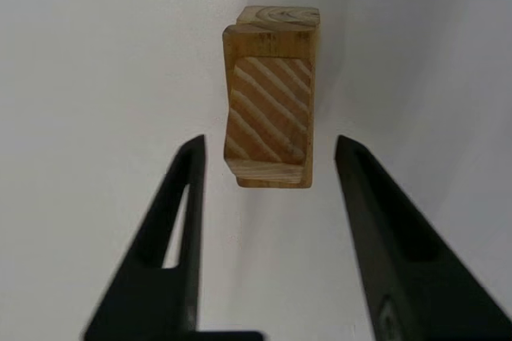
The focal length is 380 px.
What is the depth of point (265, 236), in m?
0.221
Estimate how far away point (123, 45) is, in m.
0.171
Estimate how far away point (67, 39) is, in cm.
17.3
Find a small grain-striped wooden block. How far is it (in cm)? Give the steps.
Pixel: (272, 37)
Edge pixels: (228, 95), (312, 98)
Apparent span = √((312 − 228)² + (98 − 95)²) = 84 px
Actual span ≈ 2.8 cm
Distance from the camera = focal length × actual span / apparent span = 380 × 2.8 / 84 = 12.7 cm
